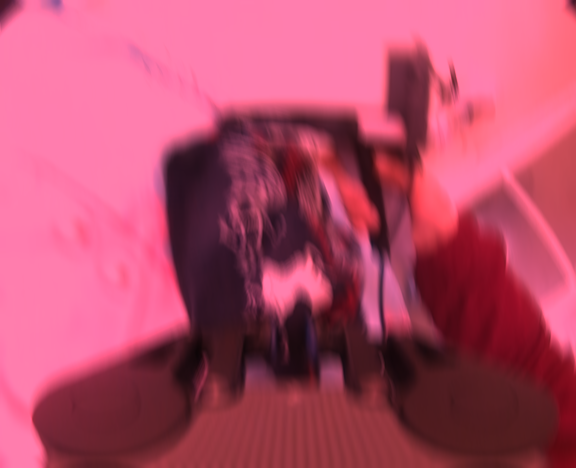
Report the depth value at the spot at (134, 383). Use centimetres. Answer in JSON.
{"value_cm": 5.5}
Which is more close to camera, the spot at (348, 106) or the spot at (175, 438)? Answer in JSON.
{"value": "spot at (175, 438)"}
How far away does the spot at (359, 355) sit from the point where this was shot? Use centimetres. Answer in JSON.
{"value_cm": 7.7}
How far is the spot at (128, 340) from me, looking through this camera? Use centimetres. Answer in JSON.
{"value_cm": 12.4}
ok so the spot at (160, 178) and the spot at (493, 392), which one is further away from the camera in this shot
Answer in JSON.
{"value": "spot at (160, 178)"}
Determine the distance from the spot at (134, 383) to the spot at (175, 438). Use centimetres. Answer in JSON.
{"value_cm": 2.3}
